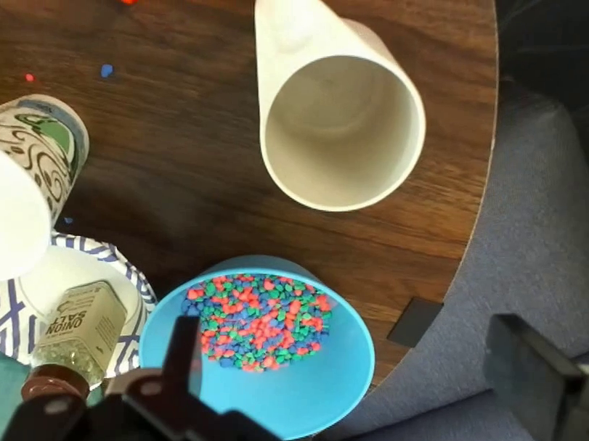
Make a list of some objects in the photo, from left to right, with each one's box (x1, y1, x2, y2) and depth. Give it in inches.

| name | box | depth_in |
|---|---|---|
| blue bowl | [139, 255, 375, 440] | 17.7 |
| colorful pebble | [182, 274, 332, 372] | 17.7 |
| white plastic cup | [255, 0, 426, 211] | 13.8 |

